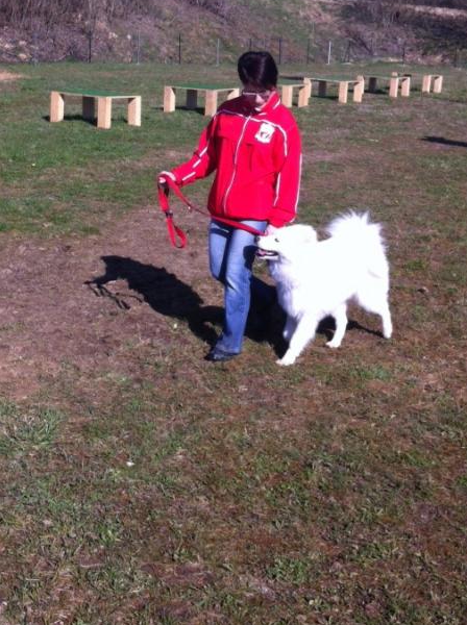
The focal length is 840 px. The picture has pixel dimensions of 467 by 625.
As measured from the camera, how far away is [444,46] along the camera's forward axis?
44.9 m

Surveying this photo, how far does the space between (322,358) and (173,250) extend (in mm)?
2661

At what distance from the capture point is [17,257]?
284 inches

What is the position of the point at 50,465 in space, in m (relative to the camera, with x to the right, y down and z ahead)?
(-0.88, 0.73, 4.08)

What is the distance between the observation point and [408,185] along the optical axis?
1122cm

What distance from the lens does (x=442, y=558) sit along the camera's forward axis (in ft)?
11.8

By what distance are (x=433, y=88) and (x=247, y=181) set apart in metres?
20.6

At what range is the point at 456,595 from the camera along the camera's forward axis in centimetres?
337

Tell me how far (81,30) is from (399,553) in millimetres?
36818

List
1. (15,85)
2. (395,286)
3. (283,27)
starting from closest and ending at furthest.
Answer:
(395,286), (15,85), (283,27)

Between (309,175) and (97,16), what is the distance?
29598 mm

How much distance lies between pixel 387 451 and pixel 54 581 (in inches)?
73.9

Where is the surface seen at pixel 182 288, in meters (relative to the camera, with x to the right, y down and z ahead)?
(-0.41, -0.20, 6.75)

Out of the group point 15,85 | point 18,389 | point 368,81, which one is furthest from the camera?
point 368,81

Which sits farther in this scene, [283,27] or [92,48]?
[283,27]

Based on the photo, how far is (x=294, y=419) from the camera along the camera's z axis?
15.4 ft

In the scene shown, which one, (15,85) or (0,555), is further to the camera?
(15,85)

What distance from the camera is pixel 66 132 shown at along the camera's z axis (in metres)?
13.3

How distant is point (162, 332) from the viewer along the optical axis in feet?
19.0

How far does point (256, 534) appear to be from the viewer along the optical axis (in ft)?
12.0

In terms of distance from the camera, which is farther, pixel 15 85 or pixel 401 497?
pixel 15 85

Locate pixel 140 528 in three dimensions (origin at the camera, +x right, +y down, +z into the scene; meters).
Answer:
(-0.40, 0.91, 3.65)

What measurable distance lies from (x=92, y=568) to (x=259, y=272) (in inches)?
160
